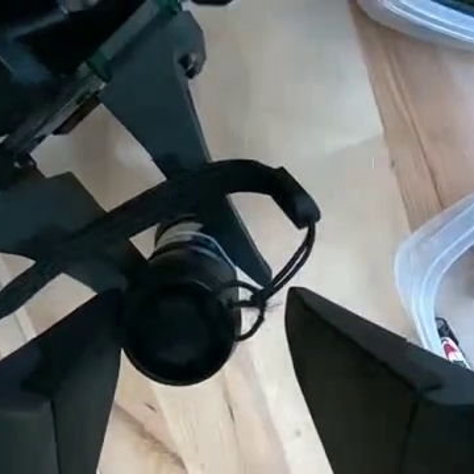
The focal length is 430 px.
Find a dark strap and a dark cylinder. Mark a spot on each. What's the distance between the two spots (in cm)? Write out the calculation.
Dark strap: pixel (170, 202), depth ≈ 12.2 cm
Dark cylinder: pixel (182, 321), depth ≈ 9.4 cm
Gap across the image ≈ 2.9 cm
Depth gap = 12.2 - 9.4 = 2.8 cm
Total distance = sqrt(gap across the image^2 + depth gap^2) = sqrt(2.9^2 + 2.8^2) = 4.0 cm
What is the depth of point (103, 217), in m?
0.126
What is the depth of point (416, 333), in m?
0.192
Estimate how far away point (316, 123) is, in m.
0.183
